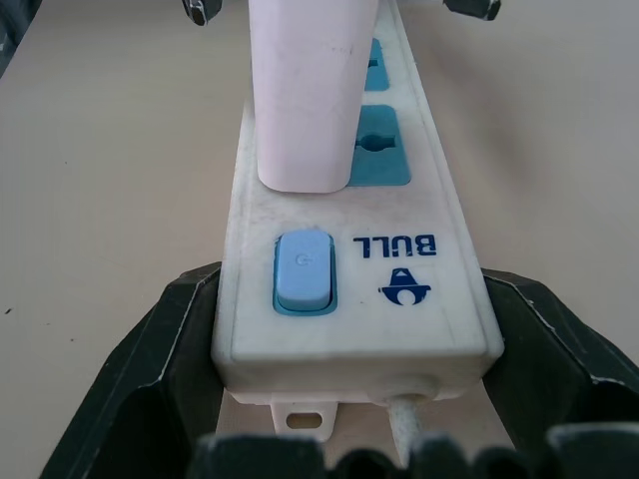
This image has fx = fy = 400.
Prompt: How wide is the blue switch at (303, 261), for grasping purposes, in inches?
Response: 0.4 inches

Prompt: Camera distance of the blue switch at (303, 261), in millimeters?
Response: 82 millimeters

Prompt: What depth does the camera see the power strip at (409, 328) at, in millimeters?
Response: 76 millimeters

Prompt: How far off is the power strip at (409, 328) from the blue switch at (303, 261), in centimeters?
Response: 2.5 centimeters

